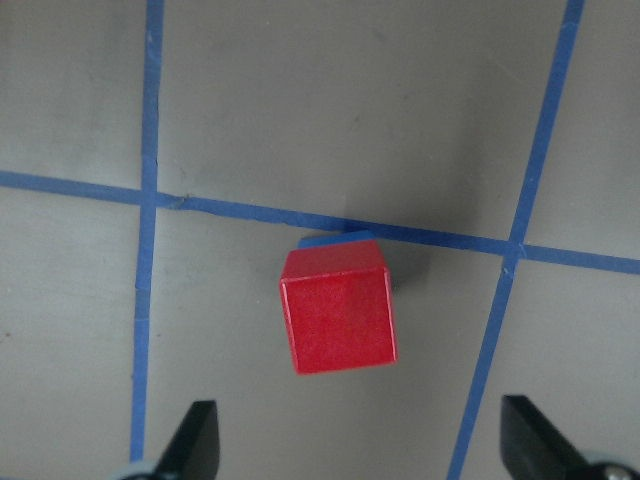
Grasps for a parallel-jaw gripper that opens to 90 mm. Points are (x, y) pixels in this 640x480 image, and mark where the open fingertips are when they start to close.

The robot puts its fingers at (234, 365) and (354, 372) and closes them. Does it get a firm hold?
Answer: No

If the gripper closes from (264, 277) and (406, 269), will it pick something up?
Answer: Yes

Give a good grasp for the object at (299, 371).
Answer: [[269, 306], [407, 288]]

